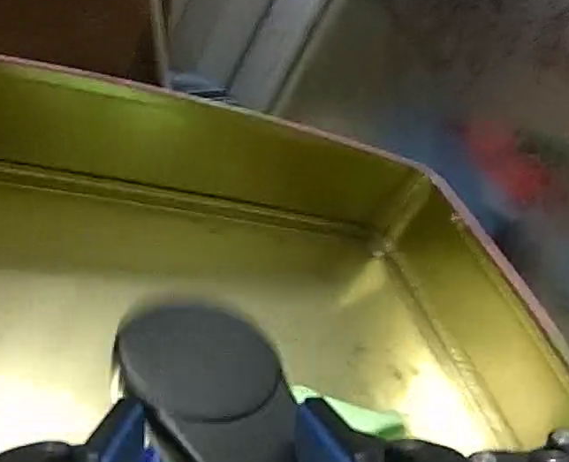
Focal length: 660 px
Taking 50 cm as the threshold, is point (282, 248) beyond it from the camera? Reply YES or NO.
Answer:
NO
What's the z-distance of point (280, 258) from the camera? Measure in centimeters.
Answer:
approx. 38 cm
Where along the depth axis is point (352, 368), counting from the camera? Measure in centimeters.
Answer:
approx. 34 cm
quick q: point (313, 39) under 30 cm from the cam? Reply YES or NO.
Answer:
NO
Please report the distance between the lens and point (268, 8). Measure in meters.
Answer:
approx. 0.53 m
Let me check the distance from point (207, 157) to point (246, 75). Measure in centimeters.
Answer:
approx. 23 cm
